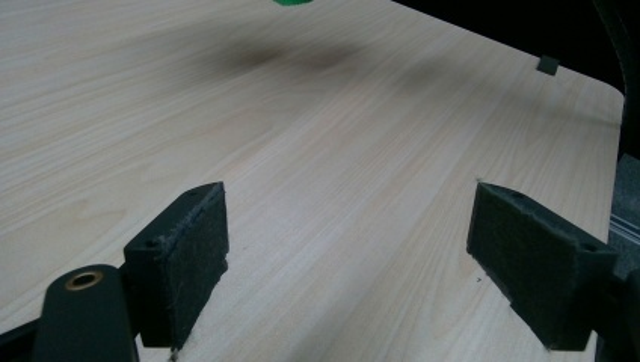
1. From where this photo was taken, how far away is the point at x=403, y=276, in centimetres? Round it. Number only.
18
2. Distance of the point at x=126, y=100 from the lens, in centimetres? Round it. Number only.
25
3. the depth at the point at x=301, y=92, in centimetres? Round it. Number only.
28
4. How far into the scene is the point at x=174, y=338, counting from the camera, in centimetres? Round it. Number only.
7
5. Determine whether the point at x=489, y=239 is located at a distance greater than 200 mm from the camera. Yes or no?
no
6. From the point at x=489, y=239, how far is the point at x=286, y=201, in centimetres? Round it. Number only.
13
